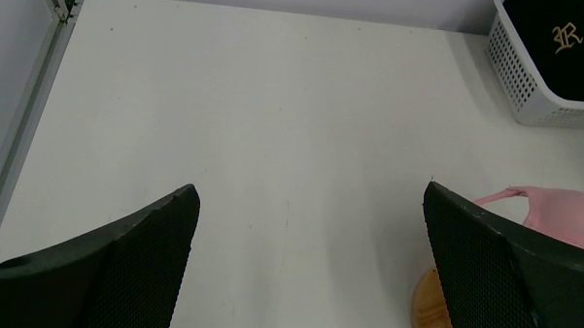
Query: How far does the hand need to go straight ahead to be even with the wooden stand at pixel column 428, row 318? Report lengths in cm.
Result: 3.9 centimeters
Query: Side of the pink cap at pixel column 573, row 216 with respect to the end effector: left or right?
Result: right
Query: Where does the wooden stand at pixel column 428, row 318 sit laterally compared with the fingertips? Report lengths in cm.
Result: right 13.1 centimeters
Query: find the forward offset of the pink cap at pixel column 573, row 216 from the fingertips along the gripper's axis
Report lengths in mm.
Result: 60 millimeters
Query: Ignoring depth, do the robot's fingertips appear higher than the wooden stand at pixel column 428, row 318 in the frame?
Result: yes
